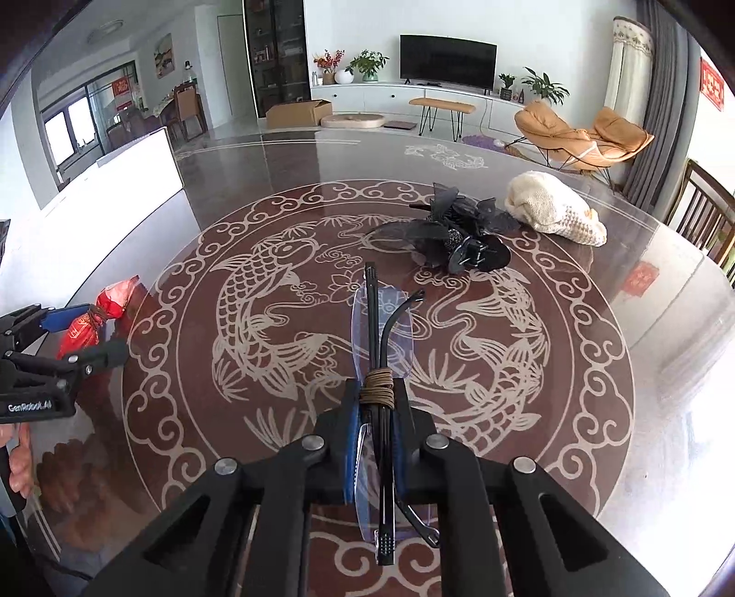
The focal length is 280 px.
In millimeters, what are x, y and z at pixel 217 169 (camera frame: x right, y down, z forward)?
(-241, -227, 350)

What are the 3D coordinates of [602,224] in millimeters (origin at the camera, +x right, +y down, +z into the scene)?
(226, -90, 200)

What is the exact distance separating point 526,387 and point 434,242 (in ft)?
0.335

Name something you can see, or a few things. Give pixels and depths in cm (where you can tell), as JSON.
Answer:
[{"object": "packet", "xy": [115, 299]}, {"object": "black flower hair clip", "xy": [460, 234], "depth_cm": 16.7}, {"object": "fish-patterned table", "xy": [257, 299], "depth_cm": 17.4}]

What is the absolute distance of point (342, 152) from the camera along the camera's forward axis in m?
0.340

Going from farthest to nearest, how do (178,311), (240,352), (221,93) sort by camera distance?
(221,93), (178,311), (240,352)

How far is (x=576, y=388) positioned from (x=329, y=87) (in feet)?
10.347

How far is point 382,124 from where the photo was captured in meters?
2.133

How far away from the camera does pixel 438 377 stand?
13.8 centimetres

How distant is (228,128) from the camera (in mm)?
2834

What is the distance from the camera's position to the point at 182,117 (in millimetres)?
2545

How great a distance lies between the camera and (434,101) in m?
1.708

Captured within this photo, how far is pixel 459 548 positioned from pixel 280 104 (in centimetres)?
319.5

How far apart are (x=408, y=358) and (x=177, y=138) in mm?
4753

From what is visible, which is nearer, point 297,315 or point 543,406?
point 543,406

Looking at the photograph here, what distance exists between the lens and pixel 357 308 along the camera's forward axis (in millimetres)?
164

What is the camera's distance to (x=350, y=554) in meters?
0.086

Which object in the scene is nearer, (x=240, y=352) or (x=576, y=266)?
(x=240, y=352)
